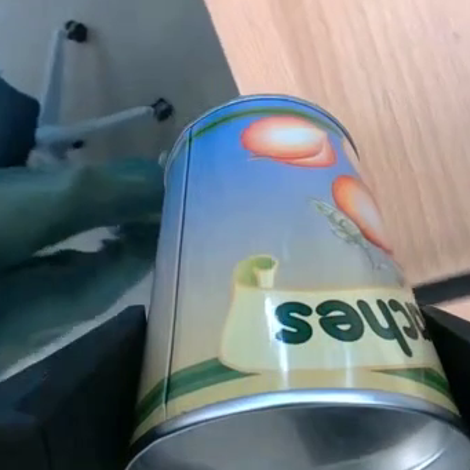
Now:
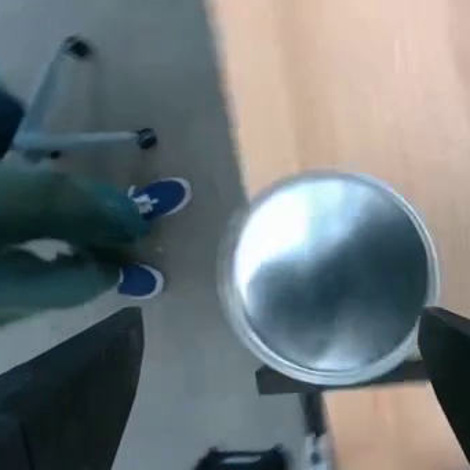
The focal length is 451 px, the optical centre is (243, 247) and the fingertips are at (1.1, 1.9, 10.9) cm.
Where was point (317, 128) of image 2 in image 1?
[315, 52]
